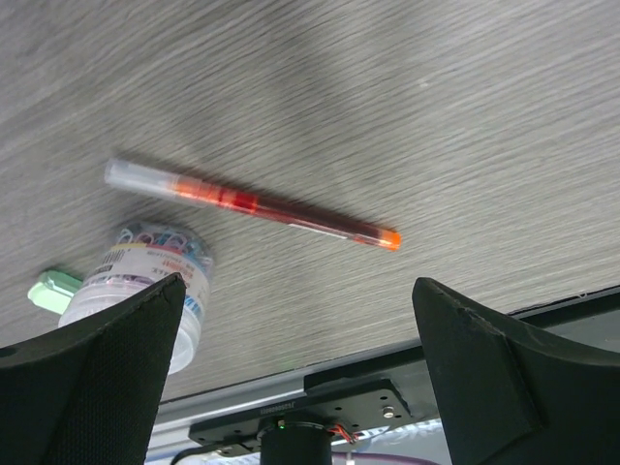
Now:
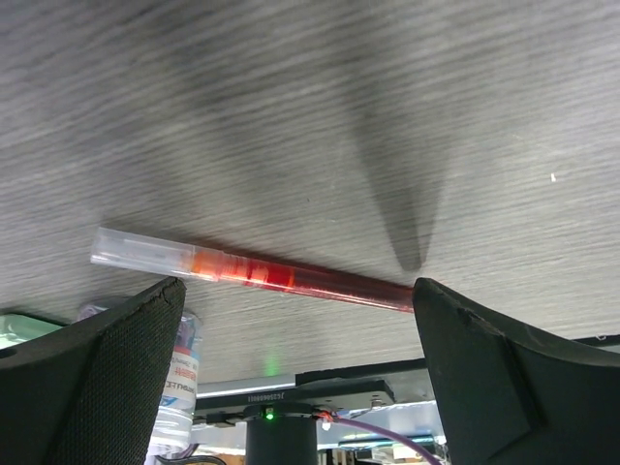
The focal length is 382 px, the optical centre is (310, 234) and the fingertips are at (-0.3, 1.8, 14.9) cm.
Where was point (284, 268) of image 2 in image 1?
[249, 195]
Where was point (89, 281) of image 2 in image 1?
[109, 229]
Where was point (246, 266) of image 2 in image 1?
[217, 192]
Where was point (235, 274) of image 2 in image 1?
[209, 197]
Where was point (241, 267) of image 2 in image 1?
[213, 192]
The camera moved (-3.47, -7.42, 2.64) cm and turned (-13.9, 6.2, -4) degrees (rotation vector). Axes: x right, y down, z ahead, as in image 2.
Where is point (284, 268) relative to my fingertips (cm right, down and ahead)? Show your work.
In image 1: (249, 195)
Lens distortion: small
Without the rotation = (249, 195) rotated by (13.9, -6.2, 4) degrees = (207, 89)
Parallax in y = 89 - 268 = -179 px
Pixels from centre = 89 - 234 = -145 px
Depth = (focal length * move down - pixels from centre * move ahead) / parallax = (382 * (-7.42) - (-145) * 2.64) / (-179) = (-2834.44 - (-382.8)) / (-179) = -2451.64 / (-179) = 13.7 cm
Right of the camera = (x - centre x) * depth / focal length = (284 - 310) * 13.7 / 382 = -0.9 cm
Down from the camera = (y - centre y) * depth / focal length = (268 - 234) * 13.7 / 382 = 1.2 cm
Offset = (right, down, depth) - fingertips = (-0.9, 1.2, 13.7) - (-0.3, 1.8, 14.9) = (-0.6, -0.6, -1.2) cm
Would closing now pinch that exact spot? maybe
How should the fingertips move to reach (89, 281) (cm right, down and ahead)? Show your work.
In image 1: (109, 229)
Lens distortion: small
Without the rotation = (109, 229) rotated by (13.9, -6.2, 4) degrees = (48, 113)
Parallax in y = 113 - 281 = -168 px
Pixels from centre = 113 - 234 = -121 px
Depth = (focal length * move down - pixels from centre * move ahead) / parallax = (382 * (-7.42) - (-121) * 2.64) / (-168) = (-2834.44 - (-319.44)) / (-168) = -2515 / (-168) = 15.0 cm
Right of the camera = (x - centre x) * depth / focal length = (89 - 310) * 15.0 / 382 = -8.7 cm
Down from the camera = (y - centre y) * depth / focal length = (281 - 234) * 15.0 / 382 = 1.8 cm
Offset = (right, down, depth) - fingertips = (-8.7, 1.8, 15.0) - (-0.3, 1.8, 14.9) = (-8.4, 0.0, 0.1) cm
Would closing now pinch that exact spot? no
